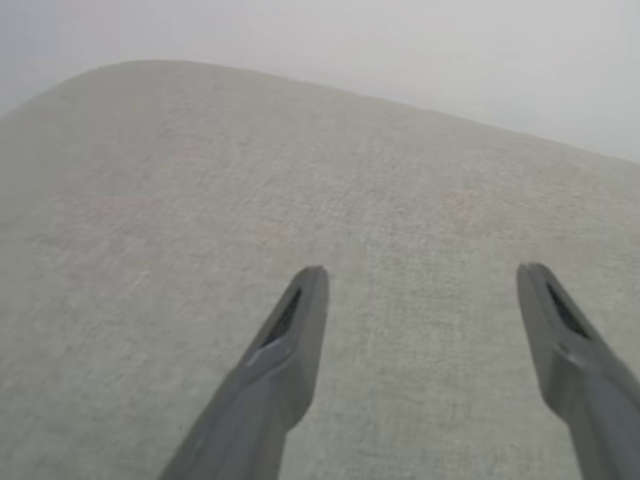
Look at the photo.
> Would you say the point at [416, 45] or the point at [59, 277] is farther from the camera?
The point at [416, 45].
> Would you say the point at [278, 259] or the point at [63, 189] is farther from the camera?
The point at [63, 189].
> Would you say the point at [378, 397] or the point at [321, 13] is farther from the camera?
The point at [321, 13].
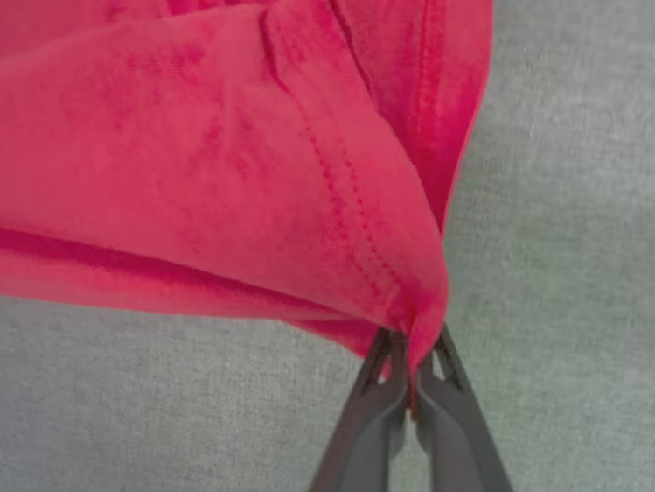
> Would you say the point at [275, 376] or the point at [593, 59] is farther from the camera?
The point at [275, 376].
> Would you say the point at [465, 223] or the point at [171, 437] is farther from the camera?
The point at [171, 437].
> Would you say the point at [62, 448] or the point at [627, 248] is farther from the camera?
The point at [62, 448].
